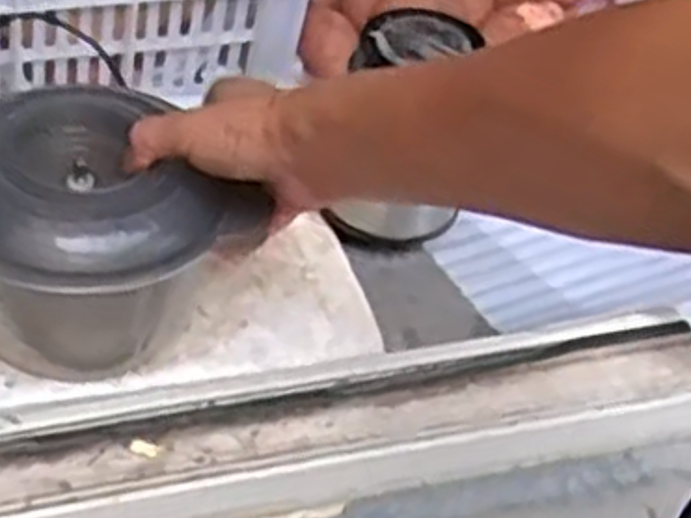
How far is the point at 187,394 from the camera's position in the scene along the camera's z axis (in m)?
0.67

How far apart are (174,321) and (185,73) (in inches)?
9.33

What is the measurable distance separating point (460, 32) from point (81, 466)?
352 mm

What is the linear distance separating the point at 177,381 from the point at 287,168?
16.4cm

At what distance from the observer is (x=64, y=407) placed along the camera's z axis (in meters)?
0.65

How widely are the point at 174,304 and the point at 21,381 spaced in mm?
110

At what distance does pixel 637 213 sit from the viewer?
446 millimetres

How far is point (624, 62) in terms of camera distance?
17.03 inches

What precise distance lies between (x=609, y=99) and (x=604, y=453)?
36.5 cm

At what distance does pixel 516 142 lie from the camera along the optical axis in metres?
0.47

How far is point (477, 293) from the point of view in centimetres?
79.9

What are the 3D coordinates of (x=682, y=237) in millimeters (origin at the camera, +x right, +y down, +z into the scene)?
(112, -7, 442)

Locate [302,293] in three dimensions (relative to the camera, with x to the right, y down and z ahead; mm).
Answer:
(-28, 21, 751)

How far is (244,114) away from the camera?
59.6 centimetres

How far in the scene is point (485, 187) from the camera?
49.8cm

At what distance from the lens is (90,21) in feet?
2.67

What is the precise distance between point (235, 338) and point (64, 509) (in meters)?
0.15

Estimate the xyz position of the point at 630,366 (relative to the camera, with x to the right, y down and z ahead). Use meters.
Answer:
(0.166, 0.065, 0.767)
